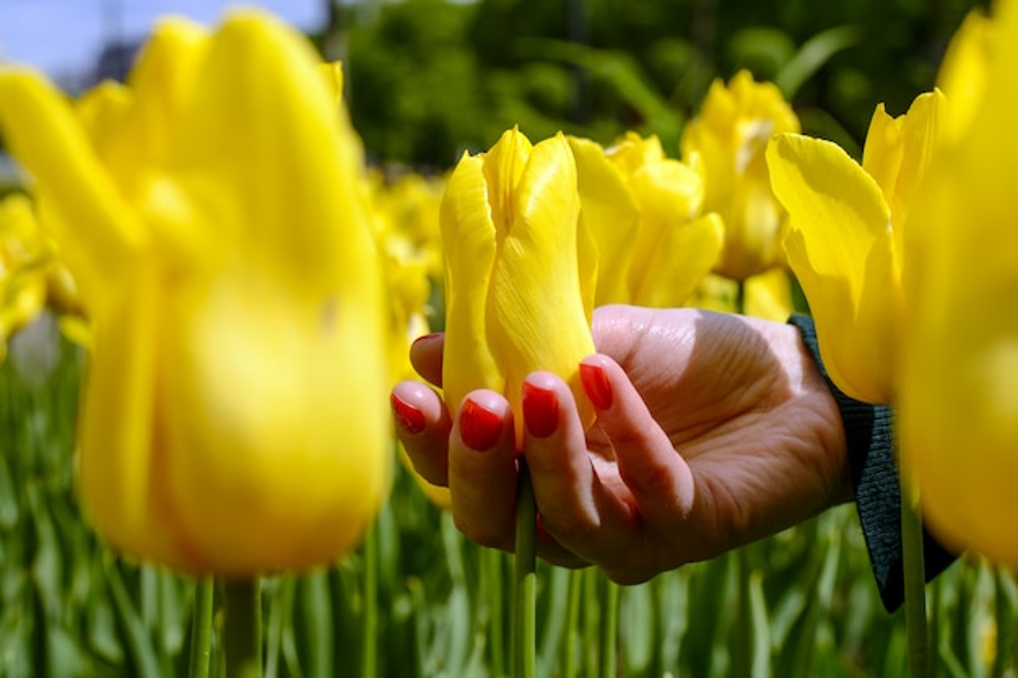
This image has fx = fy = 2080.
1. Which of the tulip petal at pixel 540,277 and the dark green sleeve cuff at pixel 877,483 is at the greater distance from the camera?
I think the dark green sleeve cuff.
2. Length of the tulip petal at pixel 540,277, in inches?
It's 2.9 in long.
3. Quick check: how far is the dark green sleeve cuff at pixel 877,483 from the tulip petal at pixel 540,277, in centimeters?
It's about 20.6 cm.
